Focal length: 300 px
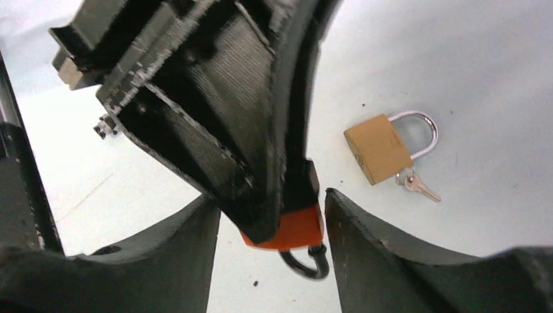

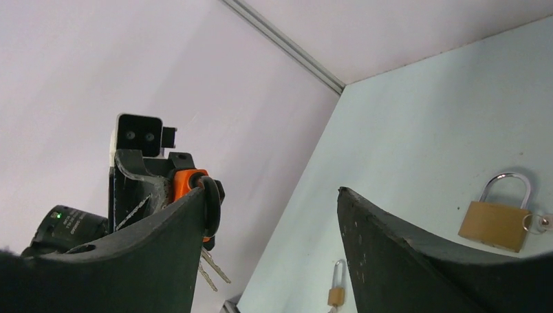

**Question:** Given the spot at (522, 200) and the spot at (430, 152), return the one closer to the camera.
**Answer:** The spot at (522, 200)

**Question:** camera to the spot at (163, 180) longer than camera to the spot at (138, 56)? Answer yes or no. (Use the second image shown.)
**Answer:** No

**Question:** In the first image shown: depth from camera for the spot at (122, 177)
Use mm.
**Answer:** About 323 mm

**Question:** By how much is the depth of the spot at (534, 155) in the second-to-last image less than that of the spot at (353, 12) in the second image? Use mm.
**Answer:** 328 mm

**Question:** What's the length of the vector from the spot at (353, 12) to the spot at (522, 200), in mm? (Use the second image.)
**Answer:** About 500 mm

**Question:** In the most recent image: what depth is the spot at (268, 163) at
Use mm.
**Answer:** About 876 mm

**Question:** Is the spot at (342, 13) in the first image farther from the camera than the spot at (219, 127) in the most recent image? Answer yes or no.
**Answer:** No

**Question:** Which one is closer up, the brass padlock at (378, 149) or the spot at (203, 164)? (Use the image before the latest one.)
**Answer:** The spot at (203, 164)

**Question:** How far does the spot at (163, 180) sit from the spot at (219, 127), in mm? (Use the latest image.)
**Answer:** About 651 mm

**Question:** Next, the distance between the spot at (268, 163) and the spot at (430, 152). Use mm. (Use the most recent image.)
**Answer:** About 467 mm

